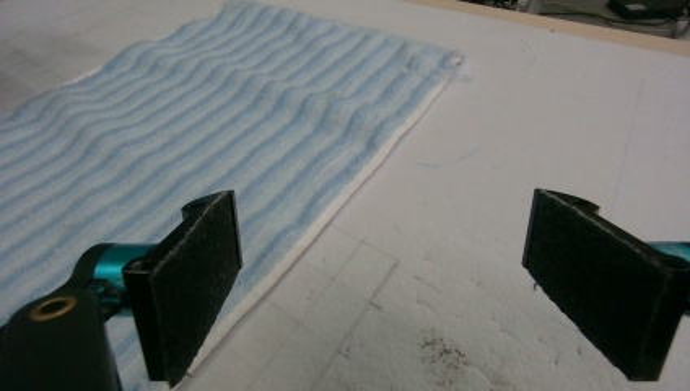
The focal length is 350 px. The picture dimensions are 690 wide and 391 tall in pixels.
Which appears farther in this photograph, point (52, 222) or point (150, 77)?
point (150, 77)

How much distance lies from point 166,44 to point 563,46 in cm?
34.3

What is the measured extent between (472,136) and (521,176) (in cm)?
4.0

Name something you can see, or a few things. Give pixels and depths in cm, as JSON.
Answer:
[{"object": "towel", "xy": [202, 114], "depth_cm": 24.8}]

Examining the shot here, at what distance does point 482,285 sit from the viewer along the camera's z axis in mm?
153

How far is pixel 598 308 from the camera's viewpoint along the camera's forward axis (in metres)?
0.074

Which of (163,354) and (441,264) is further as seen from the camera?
(441,264)

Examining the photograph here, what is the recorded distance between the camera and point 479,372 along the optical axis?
13.1 centimetres

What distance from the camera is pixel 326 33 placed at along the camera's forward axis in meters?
0.314

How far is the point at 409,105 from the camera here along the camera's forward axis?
24.1 cm

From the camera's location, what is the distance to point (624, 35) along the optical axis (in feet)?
0.932

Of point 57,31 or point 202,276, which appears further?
point 57,31

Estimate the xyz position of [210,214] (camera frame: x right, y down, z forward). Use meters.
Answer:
(-0.033, 0.004, 0.087)

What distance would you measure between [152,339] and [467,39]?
312mm

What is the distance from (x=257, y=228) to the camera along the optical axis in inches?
7.09

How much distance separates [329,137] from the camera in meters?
0.224

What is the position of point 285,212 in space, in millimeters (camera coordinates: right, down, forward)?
(-31, 9, 186)

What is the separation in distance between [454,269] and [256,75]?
8.22 inches
